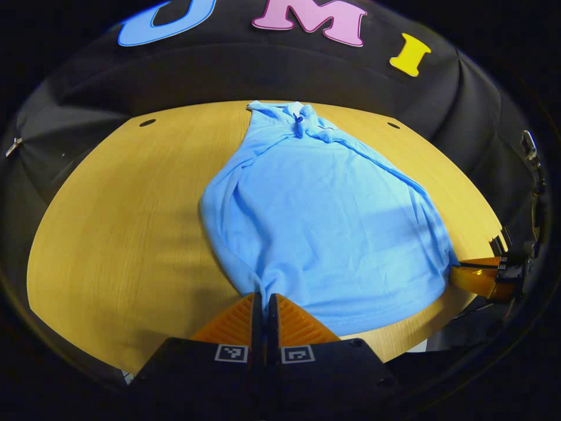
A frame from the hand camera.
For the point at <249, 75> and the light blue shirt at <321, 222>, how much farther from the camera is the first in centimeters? 22.2cm
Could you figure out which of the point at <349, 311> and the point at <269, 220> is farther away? the point at <269, 220>
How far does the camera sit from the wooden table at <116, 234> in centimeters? 15.5cm
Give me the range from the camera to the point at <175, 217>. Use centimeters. 18.4cm
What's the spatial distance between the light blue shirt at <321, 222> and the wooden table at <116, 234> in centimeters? 23.9cm
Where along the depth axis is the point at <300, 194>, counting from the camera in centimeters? 22.3cm
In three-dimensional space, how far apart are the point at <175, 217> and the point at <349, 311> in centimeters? 20.6cm
